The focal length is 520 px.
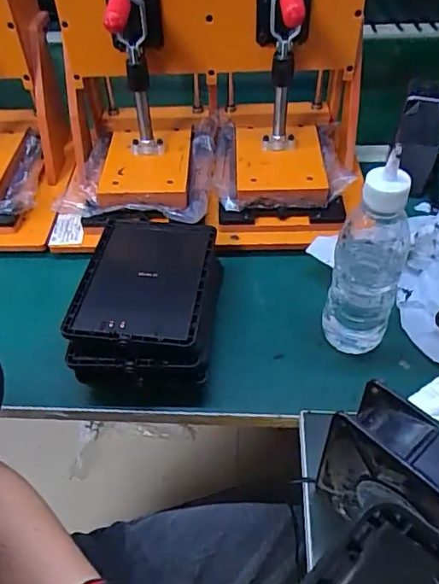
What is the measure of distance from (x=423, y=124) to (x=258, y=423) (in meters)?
0.386

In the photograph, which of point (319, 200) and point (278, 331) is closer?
point (278, 331)

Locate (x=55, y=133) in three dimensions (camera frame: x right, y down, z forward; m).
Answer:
(-0.230, -0.222, 0.724)

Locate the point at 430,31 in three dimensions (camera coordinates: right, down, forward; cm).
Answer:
(41.7, -51.7, 104.1)

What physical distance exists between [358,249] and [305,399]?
14.1 centimetres

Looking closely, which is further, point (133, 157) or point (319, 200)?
point (133, 157)

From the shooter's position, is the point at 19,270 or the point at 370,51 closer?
the point at 19,270

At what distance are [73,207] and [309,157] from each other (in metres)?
0.285

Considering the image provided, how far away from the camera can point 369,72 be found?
3.764ft

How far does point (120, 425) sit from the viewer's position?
1314 millimetres

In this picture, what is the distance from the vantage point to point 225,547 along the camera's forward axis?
502 mm

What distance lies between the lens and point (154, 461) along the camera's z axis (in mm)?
1262

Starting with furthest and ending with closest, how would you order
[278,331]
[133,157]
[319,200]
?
[133,157] → [319,200] → [278,331]

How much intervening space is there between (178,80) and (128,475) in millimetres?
889

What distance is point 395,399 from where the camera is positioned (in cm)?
33.1

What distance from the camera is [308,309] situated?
1.772 ft

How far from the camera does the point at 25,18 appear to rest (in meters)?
0.609

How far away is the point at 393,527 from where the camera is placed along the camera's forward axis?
0.540 ft

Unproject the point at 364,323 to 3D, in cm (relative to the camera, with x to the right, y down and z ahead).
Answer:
(12.7, 2.7, 46.2)

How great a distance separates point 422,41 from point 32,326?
3.082 feet

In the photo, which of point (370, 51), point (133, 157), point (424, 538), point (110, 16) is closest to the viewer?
point (424, 538)

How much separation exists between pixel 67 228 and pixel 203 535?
370mm

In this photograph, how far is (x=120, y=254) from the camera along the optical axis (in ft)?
1.928
